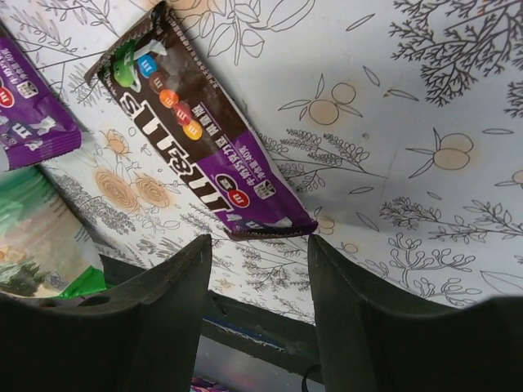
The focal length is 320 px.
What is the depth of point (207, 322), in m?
0.347
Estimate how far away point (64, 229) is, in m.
0.279
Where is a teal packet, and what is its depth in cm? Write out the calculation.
Location: (50, 259)
Opposite edges: (53, 185), (53, 296)
Span in pixels = 296 − 185 = 111 px
True span ≈ 9.5 cm
Depth = focal length × true span / span in pixels = 320 × 9.5 / 111 = 27.4 cm
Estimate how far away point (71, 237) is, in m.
0.284
